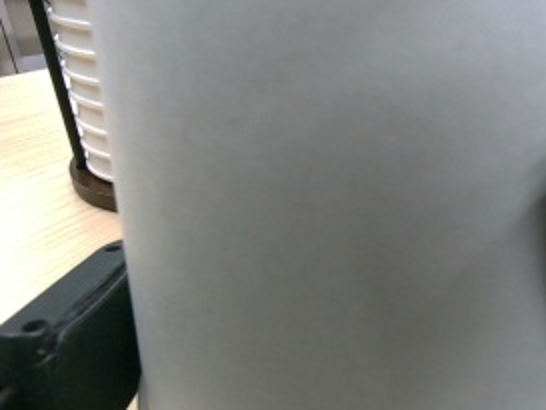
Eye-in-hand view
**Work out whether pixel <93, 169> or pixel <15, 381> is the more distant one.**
pixel <93, 169>

